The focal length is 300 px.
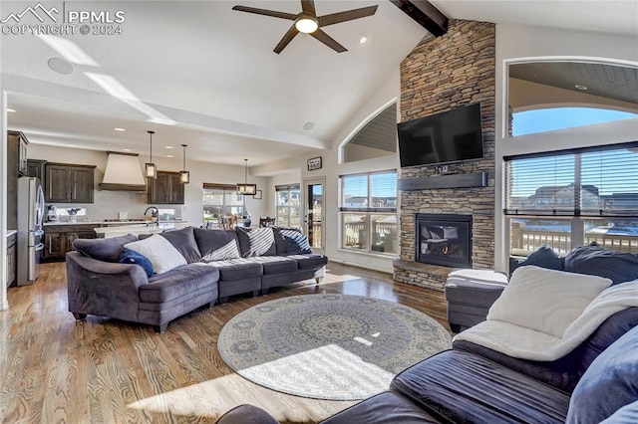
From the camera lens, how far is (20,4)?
3.07 metres

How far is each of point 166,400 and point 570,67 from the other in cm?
572

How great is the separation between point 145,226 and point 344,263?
439 centimetres

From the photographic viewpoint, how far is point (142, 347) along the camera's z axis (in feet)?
9.07

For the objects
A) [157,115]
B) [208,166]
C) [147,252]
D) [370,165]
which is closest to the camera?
[147,252]

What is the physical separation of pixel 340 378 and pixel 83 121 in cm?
588

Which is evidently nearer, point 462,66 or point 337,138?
point 462,66

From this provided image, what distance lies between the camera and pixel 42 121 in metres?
5.22

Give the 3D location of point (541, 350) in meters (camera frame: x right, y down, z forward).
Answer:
(1.23, 0.77, 1.65)

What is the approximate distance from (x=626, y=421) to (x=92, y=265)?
4.10 meters

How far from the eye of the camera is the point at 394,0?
4020 millimetres

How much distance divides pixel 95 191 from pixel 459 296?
8.93 m

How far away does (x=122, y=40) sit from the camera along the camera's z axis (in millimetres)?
3625

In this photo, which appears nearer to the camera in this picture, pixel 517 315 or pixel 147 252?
pixel 517 315

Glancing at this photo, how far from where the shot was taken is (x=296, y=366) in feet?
8.04

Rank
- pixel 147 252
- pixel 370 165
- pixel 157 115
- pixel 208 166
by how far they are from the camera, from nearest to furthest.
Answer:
1. pixel 147 252
2. pixel 157 115
3. pixel 370 165
4. pixel 208 166

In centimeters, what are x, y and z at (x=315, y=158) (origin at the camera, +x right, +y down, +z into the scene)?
(-9, -138, 771)

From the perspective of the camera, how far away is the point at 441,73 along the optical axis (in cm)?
503

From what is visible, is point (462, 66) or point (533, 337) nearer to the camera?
point (533, 337)

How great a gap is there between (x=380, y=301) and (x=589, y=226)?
282cm

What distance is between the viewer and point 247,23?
12.8 ft

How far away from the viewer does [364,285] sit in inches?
200

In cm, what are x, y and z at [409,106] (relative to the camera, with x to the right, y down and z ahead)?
(167, -196, 552)
